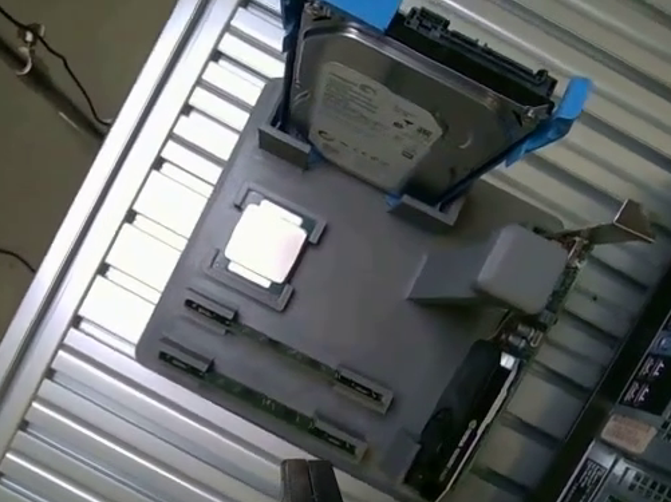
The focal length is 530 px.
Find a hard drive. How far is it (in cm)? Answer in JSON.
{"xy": [413, 106], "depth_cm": 22.0}
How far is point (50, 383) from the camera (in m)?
0.36
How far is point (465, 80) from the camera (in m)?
0.19
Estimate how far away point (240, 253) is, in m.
0.33
